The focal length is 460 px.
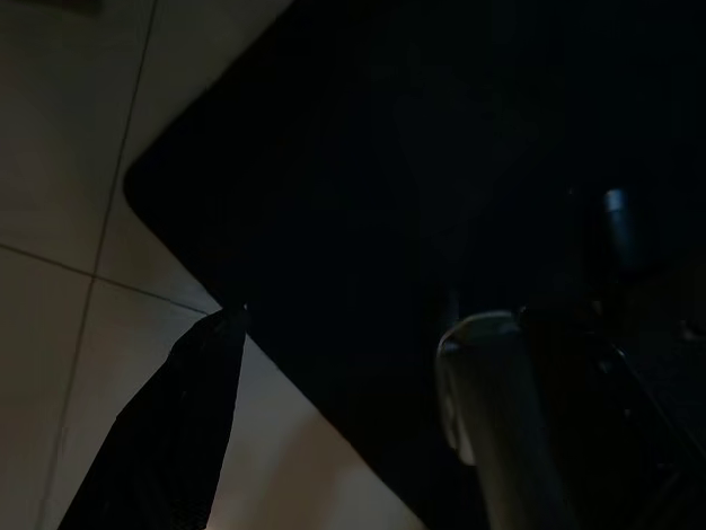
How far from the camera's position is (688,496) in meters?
0.06

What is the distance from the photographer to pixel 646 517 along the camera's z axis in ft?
0.21

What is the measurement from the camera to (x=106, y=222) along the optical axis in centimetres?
66.1

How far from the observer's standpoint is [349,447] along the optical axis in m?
0.61

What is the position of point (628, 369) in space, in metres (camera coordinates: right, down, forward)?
(0.046, 0.017, 0.076)

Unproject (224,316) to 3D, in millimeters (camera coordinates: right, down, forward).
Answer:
(-29, 12, 103)

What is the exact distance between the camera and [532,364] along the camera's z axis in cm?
9.6

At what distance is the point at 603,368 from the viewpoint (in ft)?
0.26

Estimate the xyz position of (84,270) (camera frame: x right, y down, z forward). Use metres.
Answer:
(-0.385, 0.008, 0.654)

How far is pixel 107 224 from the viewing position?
2.163ft

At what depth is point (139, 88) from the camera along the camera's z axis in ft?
2.25

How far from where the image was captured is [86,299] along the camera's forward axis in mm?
650
